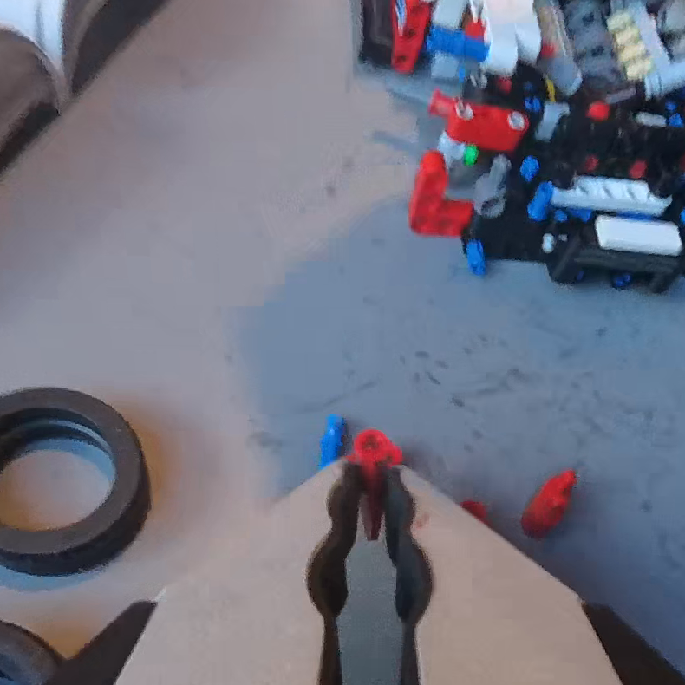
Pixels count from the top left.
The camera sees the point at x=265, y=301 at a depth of 212 millimeters.
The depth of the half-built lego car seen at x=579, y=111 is 244 millimeters.
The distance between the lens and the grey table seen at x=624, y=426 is 202 millimeters.
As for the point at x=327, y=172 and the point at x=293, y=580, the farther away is the point at x=327, y=172.
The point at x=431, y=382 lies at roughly 202 millimeters from the camera.
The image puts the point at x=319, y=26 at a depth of 292 millimeters.
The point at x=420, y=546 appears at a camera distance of 101 millimeters.
